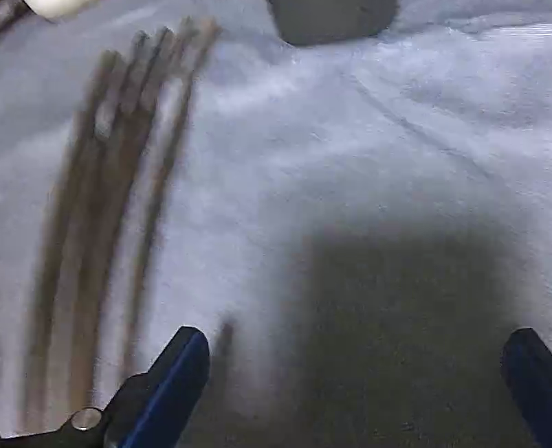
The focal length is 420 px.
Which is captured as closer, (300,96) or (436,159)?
(436,159)

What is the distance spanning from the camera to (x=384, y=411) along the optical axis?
0.11 metres

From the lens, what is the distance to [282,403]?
0.12 m

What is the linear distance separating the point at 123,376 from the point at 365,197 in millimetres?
114

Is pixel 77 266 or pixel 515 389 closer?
pixel 515 389

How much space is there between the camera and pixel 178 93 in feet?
0.74

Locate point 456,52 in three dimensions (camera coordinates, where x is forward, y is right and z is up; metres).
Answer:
(0.180, 0.085, 0.084)

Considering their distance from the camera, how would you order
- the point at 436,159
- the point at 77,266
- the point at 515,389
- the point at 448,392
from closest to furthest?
the point at 515,389 → the point at 448,392 → the point at 436,159 → the point at 77,266

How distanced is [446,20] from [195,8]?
19.1cm

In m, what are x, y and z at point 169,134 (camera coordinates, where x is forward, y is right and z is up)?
(0.209, -0.056, 0.045)

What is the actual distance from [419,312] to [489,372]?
2.9 centimetres

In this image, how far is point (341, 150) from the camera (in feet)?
0.56

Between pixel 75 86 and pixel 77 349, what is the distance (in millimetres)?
213

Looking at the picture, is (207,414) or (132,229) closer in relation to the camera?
(207,414)

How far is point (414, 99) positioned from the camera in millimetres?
172

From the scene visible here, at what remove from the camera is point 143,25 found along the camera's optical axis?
12.15 inches

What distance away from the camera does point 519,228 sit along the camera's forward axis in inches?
5.02

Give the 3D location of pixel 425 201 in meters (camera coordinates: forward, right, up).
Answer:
(0.145, 0.053, 0.008)

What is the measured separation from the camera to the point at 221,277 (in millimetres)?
155

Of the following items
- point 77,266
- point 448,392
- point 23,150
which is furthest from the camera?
point 23,150

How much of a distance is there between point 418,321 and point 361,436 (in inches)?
1.57

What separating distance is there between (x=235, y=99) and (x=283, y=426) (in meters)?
0.15

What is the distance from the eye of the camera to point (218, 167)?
0.18 meters
